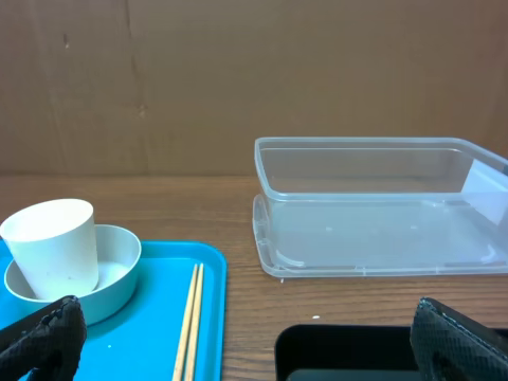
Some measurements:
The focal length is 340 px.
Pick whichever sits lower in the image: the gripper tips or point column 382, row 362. point column 382, row 362
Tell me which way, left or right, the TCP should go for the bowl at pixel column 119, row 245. left
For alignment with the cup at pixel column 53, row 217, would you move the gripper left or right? left
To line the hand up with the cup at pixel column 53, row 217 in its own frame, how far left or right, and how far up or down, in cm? left 19.2 and down 9.4
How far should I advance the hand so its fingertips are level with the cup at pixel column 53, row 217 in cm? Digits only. 22.1
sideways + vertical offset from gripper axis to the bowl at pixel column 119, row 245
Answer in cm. left 14.3 and down 14.2
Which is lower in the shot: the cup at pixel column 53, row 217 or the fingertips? the fingertips
